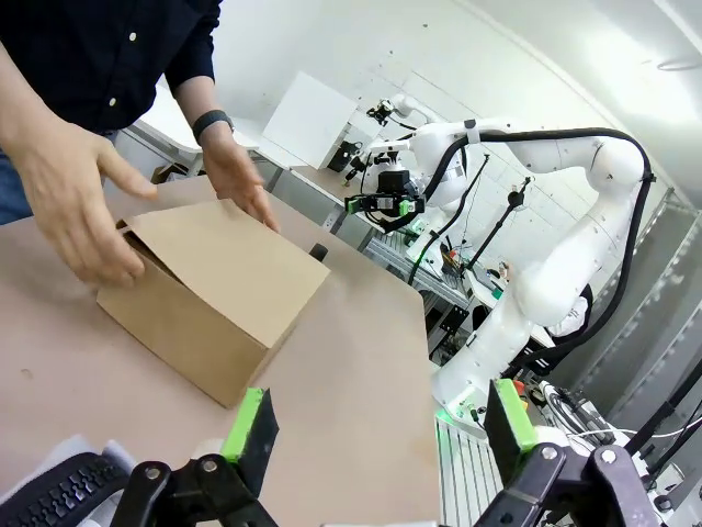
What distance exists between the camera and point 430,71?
2.909 meters

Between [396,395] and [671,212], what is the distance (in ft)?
12.867

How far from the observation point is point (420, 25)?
279.4 centimetres

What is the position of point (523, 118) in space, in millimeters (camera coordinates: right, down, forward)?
(1429, -1259, 2931)

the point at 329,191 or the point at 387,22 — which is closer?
the point at 329,191

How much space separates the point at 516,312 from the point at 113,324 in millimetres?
751

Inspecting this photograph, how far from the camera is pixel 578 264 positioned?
2.218ft

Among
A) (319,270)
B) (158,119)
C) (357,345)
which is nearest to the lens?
(319,270)

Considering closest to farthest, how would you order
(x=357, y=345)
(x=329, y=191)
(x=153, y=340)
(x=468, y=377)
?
(x=153, y=340) < (x=357, y=345) < (x=468, y=377) < (x=329, y=191)

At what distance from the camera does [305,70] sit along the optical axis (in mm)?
2992

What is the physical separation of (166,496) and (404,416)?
1.511ft

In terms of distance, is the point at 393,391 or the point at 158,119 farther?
the point at 158,119

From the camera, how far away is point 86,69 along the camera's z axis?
0.401m

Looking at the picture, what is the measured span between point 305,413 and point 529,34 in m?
3.307

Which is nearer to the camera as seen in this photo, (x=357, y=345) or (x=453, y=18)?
(x=357, y=345)

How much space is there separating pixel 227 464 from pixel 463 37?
3463 mm

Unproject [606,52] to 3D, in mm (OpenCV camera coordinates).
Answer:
(1738, -1485, 2026)

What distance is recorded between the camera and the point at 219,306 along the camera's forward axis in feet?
1.066

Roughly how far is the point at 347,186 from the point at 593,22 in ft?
6.411

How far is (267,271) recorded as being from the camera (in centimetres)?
43.7

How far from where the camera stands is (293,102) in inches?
80.23

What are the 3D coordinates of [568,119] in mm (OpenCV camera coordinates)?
(1847, -1280, 2868)

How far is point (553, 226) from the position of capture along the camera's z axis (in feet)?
10.806
